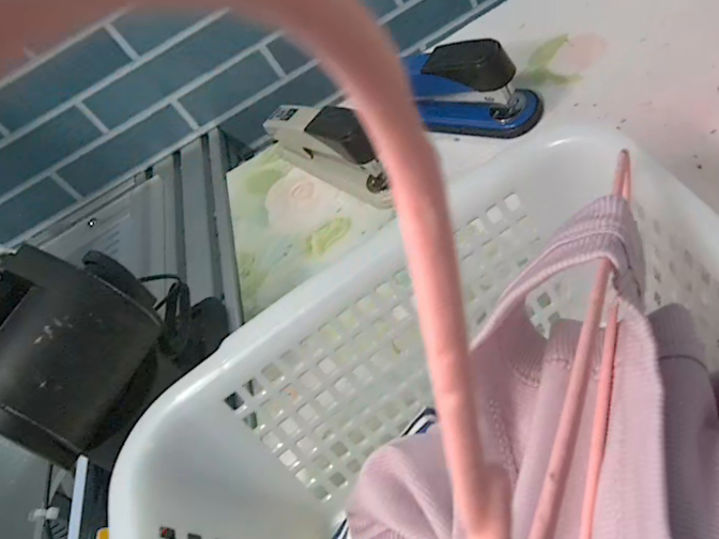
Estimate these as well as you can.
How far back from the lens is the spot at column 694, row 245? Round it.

~26 centimeters

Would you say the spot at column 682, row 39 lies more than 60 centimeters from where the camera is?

No

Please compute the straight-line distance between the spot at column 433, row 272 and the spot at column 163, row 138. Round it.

~64 centimeters

